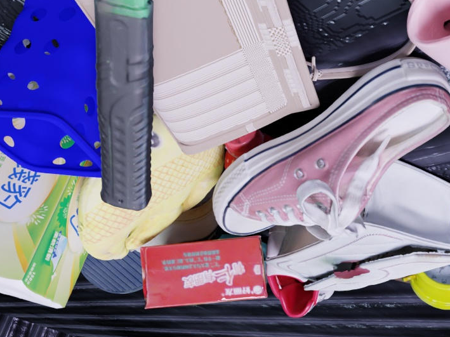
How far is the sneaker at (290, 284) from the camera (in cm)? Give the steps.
Edge pixels: (276, 227), (302, 317)
Real span parallel to the image plane ≈ 12.7 cm
Apparent span = √((302 - 276)² + (317 - 227)²) = 94 px
Focal length ≈ 580 px
Distance from the camera = focal length × real span / apparent span = 580 × 12.7 / 94 = 78.4 cm
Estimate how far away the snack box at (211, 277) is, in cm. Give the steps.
Edge pixels: (142, 278), (264, 266)
Real span parallel to the image plane ≈ 13.4 cm
Apparent span = √((264 - 142)² + (278 - 266)²) = 123 px
Distance from the camera = focal length × real span / apparent span = 580 × 13.4 / 123 = 63.2 cm
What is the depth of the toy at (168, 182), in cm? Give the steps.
Edge pixels: (96, 258), (220, 145)
Real span parallel to the image plane ≈ 15.1 cm
Apparent span = √((220 - 96)² + (258 - 145)²) = 168 px
Distance from the camera = focal length × real span / apparent span = 580 × 15.1 / 168 = 52.1 cm
